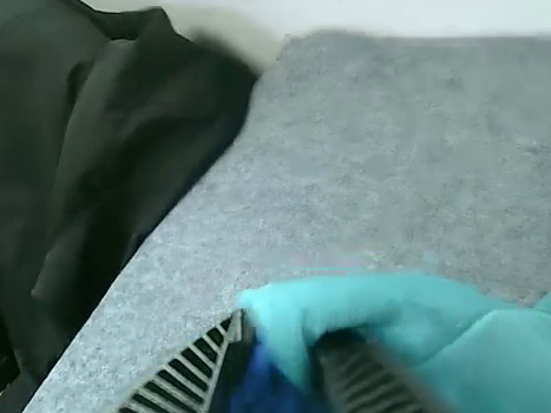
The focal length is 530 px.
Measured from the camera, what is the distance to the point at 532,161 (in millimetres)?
357

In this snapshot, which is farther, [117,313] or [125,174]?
[125,174]

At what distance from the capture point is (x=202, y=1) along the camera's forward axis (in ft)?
1.963

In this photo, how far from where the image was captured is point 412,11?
1.564 feet

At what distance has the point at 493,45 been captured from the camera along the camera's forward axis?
1.455 feet

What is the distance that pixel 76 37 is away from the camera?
53.1cm

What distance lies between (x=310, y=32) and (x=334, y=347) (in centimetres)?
48.9

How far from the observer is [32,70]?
1.804 feet

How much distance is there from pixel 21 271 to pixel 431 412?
24.80 inches

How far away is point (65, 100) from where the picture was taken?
0.526 meters

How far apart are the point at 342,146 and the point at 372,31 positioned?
0.143m

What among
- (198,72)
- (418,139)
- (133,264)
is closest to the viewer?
(418,139)

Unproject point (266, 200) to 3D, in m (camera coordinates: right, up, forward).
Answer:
(-0.008, 0.005, 0.440)

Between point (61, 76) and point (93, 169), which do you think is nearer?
point (93, 169)

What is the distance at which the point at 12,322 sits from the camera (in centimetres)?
65.1

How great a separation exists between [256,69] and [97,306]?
0.326 meters

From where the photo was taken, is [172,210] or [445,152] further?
[172,210]

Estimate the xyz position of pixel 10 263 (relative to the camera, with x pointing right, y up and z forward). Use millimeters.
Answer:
(-312, -68, 634)

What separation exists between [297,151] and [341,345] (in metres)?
0.355

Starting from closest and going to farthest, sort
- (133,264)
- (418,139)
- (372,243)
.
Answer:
(372,243), (418,139), (133,264)

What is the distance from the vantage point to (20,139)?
23.08 inches

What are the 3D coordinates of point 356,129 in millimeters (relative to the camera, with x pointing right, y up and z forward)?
(68, 65, 448)

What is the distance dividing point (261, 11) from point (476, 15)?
22.0 centimetres
